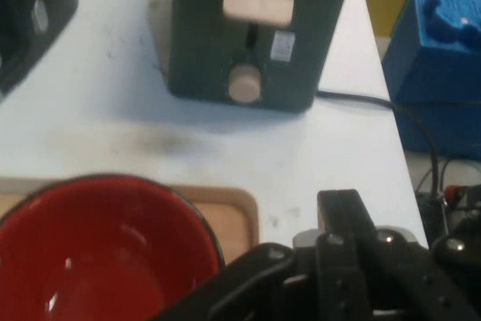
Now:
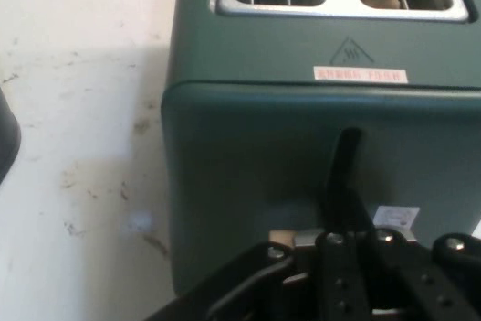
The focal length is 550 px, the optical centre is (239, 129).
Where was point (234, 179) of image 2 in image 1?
[204, 6]
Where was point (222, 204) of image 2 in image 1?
[198, 22]
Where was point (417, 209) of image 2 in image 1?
[293, 37]
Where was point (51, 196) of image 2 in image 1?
[97, 36]
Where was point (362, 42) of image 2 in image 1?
out of view
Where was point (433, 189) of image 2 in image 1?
[301, 23]
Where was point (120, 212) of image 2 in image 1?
[139, 50]
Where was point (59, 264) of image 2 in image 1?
[102, 72]
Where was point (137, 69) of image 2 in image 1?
out of view
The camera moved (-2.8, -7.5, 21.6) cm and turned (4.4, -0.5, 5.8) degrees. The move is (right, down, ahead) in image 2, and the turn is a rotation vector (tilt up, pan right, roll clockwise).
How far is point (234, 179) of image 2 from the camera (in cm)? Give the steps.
Same point in image 1: (204, 6)
Lens distortion: small
Without the rotation = (204, 6) rotated by (-4.4, 0.5, -5.8) degrees = (199, 54)
Shift in y = 54 - 179 = -125 px
Pixels from centre = 54 - 129 = -75 px
Depth = (focal length × move down - pixels from centre × move ahead) / shift = (550 × (-7.5) - (-75) × 21.6) / (-125) = (-4125 - (-1620)) / (-125) = -2505 / (-125) = 20.0 cm
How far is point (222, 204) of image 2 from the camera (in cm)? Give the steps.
Same point in image 1: (198, 22)
Lens distortion: small
Without the rotation = (198, 22) rotated by (-4.4, 0.5, -5.8) degrees = (195, 70)
Shift in y = 70 - 204 = -134 px
Pixels from centre = 70 - 129 = -59 px
Depth = (focal length × move down - pixels from centre × move ahead) / shift = (550 × (-7.5) - (-59) × 21.6) / (-134) = (-4125 - (-1274.4)) / (-134) = -2850.6 / (-134) = 21.3 cm
